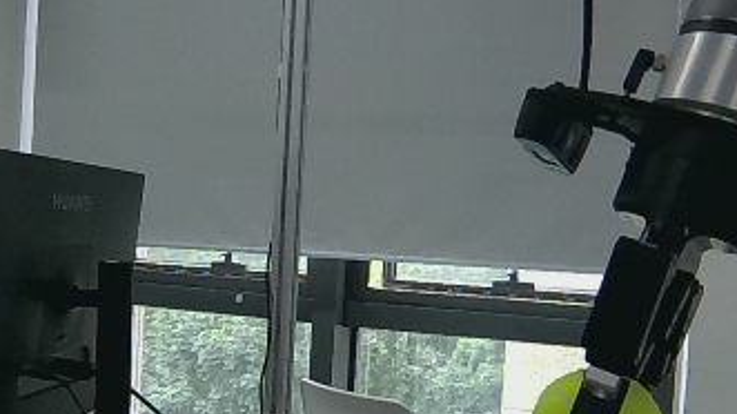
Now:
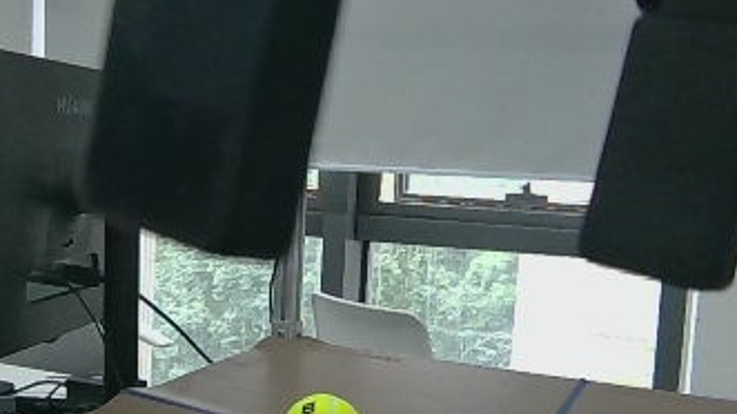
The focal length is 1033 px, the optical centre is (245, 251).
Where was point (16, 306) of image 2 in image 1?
[8, 400]
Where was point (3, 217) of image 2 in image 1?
out of view
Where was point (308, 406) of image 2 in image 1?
out of view
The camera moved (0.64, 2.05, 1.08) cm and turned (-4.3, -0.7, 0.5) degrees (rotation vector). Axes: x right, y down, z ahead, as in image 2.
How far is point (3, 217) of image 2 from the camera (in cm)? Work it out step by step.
In image 1: out of view, so can't triangulate
Depth by eye ≈ 105.2 cm
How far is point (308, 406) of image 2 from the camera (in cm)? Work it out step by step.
In image 1: out of view, so can't triangulate
Depth by eye ≈ 82.6 cm
